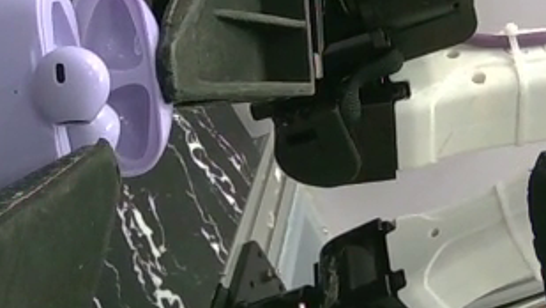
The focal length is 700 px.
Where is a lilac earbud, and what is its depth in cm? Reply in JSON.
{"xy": [69, 92], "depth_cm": 14.1}
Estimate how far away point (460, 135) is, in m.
0.372
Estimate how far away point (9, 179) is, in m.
0.148
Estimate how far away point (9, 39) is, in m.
0.145
